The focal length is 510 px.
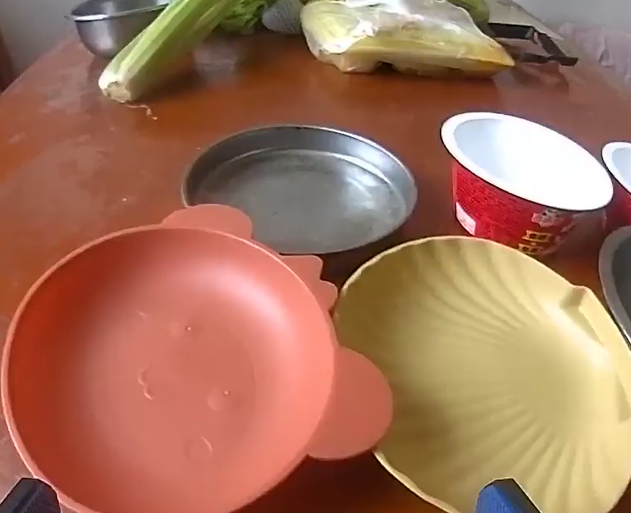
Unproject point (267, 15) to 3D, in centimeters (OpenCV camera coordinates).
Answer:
(-5.4, -31.0, 59.3)

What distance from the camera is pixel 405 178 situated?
12.19 inches

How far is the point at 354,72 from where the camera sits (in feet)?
1.66

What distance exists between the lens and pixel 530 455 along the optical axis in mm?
185

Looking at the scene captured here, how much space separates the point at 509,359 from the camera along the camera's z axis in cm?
22.4

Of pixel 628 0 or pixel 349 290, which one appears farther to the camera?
pixel 628 0

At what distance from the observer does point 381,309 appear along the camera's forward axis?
0.23 metres

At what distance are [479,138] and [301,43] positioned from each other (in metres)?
0.34

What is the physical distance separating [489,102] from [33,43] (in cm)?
118.3

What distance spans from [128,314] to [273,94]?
0.29 metres

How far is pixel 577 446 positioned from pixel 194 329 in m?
0.18

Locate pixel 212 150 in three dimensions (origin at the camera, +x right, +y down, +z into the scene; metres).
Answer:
(-0.065, -0.070, 0.319)

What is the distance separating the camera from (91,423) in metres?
0.18

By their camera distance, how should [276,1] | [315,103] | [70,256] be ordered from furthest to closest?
[276,1], [315,103], [70,256]

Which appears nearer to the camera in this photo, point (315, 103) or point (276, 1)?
point (315, 103)

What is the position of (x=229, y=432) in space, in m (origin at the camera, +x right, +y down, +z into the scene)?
(-0.033, 0.068, 0.186)

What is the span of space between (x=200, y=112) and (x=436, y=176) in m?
0.20

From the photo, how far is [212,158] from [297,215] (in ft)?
0.23

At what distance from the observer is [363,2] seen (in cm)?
52.1

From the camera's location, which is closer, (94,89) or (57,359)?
(57,359)

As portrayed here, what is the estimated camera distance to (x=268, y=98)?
44.5 centimetres

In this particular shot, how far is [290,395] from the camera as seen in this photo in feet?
0.62

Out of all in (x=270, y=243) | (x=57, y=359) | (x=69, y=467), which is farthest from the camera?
(x=270, y=243)
